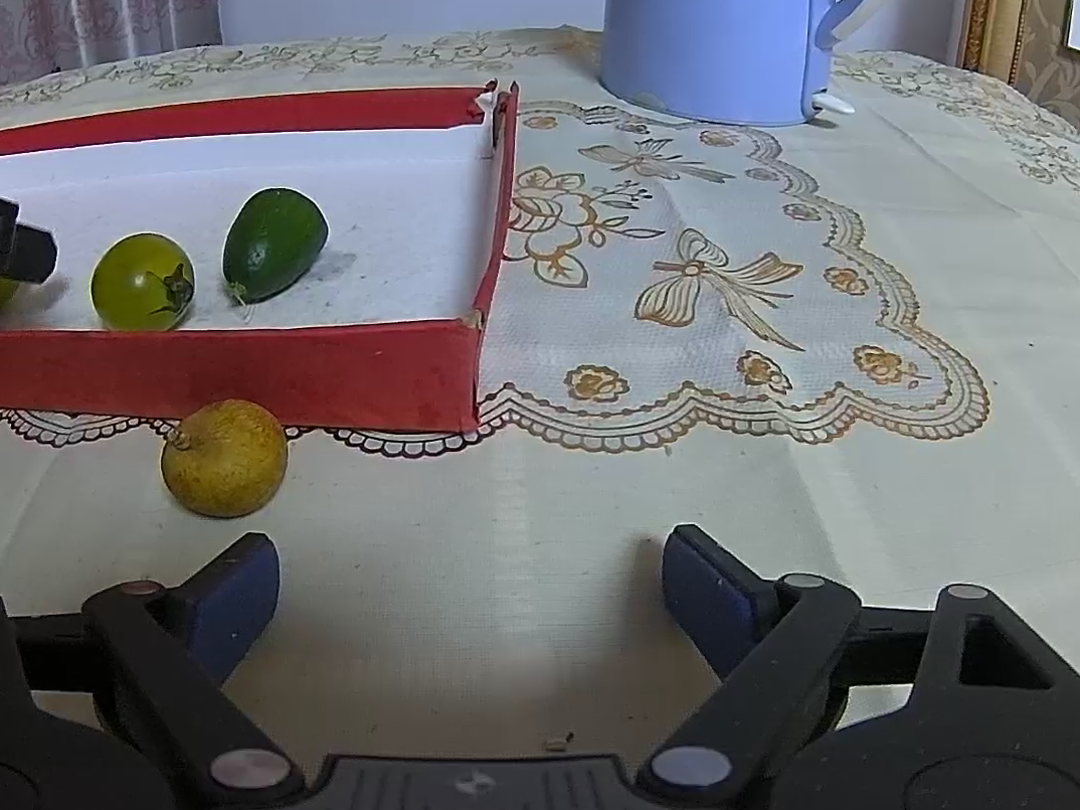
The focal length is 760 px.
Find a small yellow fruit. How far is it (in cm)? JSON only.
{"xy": [224, 462], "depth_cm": 16.2}
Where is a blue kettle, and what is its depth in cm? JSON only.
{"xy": [727, 17], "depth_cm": 38.2}
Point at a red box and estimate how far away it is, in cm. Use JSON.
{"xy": [408, 371], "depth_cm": 18.1}
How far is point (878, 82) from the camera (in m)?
0.515
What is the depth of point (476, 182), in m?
0.314
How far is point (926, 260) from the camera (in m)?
0.276
